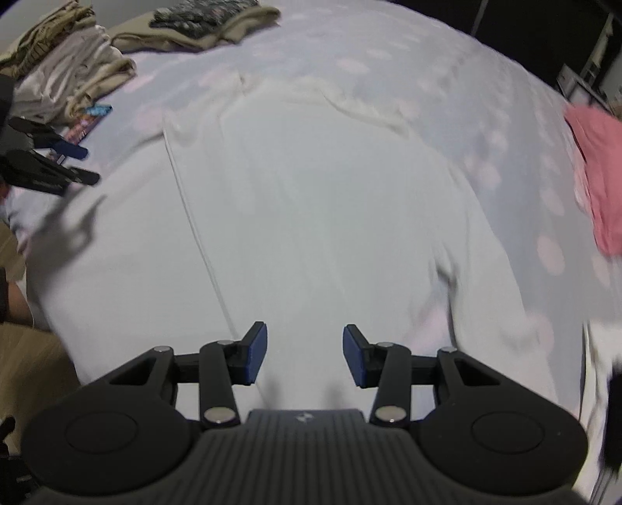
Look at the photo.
The camera depth at pixel (362, 112) is 423 millimeters.
Pixel (285, 98) is at a depth of 424 millimeters.
From the viewpoint of this photo, pixel (126, 268) is 275 millimeters away.
A string stretched from pixel (216, 251) to pixel (361, 69) would measure 504 millimeters.
